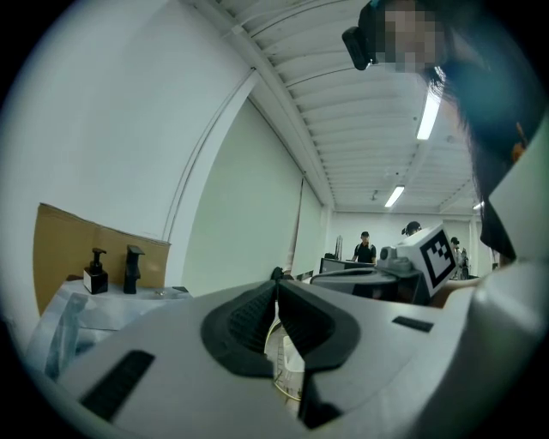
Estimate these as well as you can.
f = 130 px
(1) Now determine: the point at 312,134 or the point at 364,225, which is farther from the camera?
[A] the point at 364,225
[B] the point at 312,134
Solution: A
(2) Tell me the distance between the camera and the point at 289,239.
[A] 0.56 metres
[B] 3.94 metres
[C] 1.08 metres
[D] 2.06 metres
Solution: D
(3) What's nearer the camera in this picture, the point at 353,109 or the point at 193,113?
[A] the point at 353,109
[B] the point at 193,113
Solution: B
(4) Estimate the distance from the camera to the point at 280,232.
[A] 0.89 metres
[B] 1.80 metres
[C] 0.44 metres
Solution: B
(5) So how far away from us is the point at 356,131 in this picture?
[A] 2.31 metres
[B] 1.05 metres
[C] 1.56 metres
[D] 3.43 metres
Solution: C
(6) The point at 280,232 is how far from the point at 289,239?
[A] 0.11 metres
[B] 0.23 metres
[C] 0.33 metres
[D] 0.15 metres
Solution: C
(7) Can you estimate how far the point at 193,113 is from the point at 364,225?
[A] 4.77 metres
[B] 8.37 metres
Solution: A
